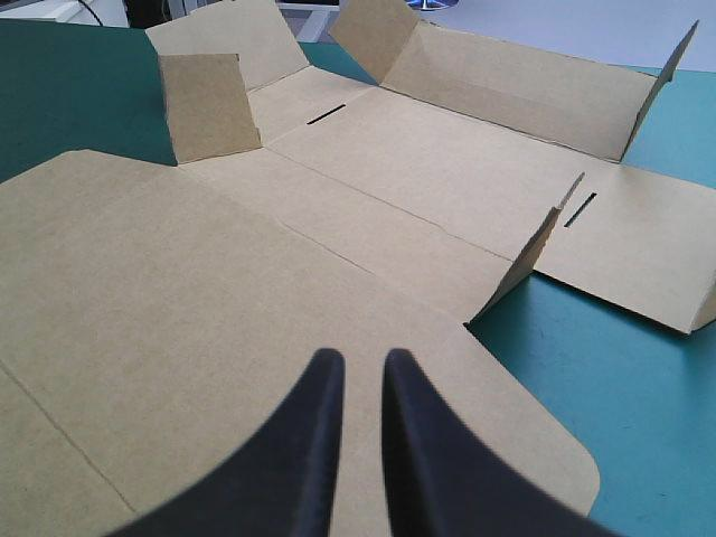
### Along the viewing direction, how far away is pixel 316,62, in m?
0.689 metres

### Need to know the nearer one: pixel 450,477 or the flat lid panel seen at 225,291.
pixel 450,477

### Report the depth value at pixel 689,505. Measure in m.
0.267 metres

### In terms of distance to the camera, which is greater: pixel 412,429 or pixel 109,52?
pixel 109,52

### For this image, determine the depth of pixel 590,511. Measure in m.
0.265 metres

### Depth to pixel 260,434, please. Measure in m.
0.084 metres

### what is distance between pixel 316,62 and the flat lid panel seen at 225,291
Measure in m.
0.408 metres

